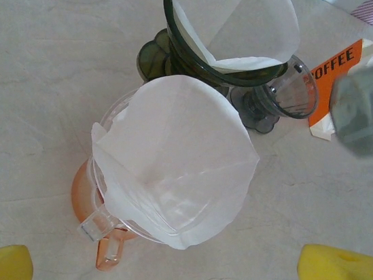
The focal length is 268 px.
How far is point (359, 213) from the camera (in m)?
0.470
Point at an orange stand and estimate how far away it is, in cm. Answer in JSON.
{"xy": [81, 191], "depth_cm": 29.6}
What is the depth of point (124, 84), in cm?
36.3
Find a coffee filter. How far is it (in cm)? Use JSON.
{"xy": [176, 165], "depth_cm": 19.9}
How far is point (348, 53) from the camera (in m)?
0.434
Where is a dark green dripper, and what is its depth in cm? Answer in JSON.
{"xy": [193, 56], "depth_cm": 17.6}
